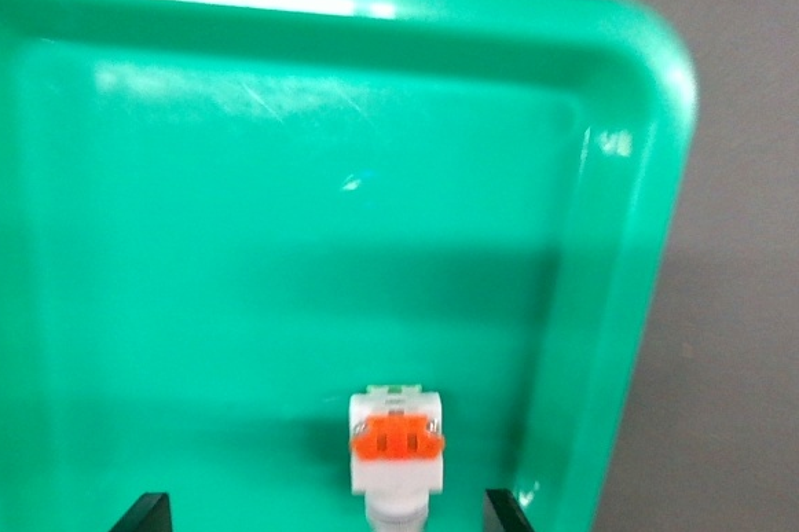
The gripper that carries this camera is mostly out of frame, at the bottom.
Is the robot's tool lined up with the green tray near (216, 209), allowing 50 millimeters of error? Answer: no
